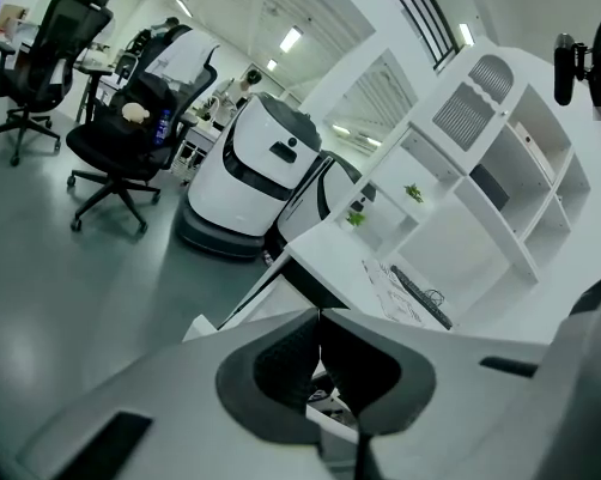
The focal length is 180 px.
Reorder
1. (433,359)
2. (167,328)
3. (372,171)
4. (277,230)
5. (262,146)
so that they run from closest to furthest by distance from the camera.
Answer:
(433,359), (372,171), (167,328), (262,146), (277,230)

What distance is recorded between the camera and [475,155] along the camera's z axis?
1.451 feet

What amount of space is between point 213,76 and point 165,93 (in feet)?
1.060

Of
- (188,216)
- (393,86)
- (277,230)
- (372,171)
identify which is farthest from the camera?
(393,86)

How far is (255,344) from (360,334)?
0.045m

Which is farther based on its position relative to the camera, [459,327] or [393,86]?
[393,86]

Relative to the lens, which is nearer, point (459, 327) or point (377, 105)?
point (459, 327)

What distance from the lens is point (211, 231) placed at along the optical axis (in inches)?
42.19

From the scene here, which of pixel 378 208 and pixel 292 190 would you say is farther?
pixel 378 208

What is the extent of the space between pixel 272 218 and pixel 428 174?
0.993 m

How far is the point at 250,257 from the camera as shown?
139.4 centimetres

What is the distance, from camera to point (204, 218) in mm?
1044

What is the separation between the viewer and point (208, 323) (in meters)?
0.187

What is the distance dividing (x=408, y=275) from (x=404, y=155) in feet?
2.137

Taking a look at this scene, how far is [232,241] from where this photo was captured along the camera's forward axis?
1.165 meters

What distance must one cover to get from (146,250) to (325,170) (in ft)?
4.380

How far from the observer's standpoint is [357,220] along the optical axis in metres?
0.709

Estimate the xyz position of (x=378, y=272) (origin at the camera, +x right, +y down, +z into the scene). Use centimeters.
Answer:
(25.2, 10.9, 55.3)

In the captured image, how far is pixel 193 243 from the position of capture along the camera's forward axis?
1061 mm

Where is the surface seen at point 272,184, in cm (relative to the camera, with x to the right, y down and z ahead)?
(-17.1, -32.8, 104.3)

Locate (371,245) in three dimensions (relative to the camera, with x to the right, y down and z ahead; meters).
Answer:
(0.335, 0.032, 0.815)

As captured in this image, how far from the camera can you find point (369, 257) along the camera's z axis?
0.663 m

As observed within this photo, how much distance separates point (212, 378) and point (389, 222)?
1661 millimetres
